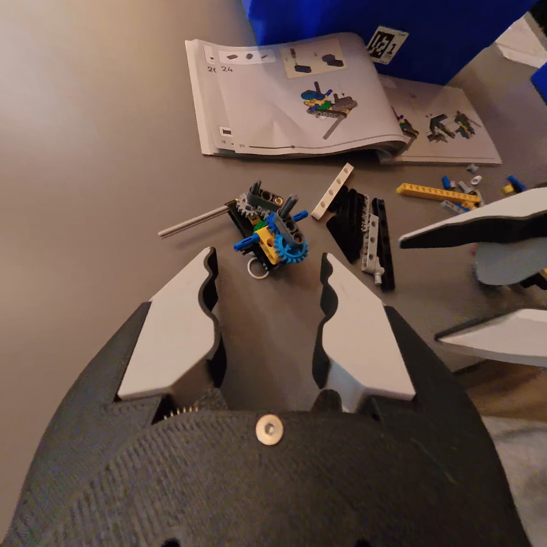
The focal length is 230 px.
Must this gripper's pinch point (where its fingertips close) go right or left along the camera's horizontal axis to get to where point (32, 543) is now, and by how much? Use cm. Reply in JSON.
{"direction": "left", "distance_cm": 4.1}

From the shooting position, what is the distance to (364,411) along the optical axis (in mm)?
65

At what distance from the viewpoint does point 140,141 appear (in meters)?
0.167

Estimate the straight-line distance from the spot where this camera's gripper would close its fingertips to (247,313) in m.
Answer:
0.044

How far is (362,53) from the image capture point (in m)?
0.223

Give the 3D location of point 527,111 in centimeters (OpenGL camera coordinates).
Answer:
(40.8, 26.1, -36.9)

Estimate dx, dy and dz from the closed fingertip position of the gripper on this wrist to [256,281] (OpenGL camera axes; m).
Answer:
(-0.012, -0.020, -0.009)

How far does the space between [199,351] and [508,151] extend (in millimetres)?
463

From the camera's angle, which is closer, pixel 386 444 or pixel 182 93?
pixel 386 444

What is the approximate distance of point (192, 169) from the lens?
173mm

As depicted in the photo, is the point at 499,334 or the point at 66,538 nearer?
the point at 66,538

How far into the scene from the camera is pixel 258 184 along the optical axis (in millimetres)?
135

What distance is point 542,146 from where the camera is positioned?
346 mm

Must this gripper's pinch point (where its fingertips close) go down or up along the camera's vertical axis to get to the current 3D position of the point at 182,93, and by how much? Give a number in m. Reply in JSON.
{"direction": "up", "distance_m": 0.135}

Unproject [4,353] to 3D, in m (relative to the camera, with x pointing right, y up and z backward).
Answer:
(-0.133, -0.040, -0.113)

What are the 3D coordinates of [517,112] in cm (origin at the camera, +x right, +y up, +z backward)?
(37.9, 25.0, -35.7)

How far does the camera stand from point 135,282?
0.457ft

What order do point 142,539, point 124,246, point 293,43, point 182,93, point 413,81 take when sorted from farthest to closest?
1. point 413,81
2. point 293,43
3. point 182,93
4. point 124,246
5. point 142,539

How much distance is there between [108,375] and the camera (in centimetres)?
6.5

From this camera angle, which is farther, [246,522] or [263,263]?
[263,263]

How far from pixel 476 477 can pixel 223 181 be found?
7.47 inches

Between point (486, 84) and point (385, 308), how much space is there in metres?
0.499

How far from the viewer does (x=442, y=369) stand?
0.221ft

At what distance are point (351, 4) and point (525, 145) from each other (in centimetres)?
32.7

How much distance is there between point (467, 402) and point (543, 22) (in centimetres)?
303.6

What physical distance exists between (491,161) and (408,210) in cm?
17.0

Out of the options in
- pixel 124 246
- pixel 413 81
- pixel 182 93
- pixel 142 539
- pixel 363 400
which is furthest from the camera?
pixel 413 81
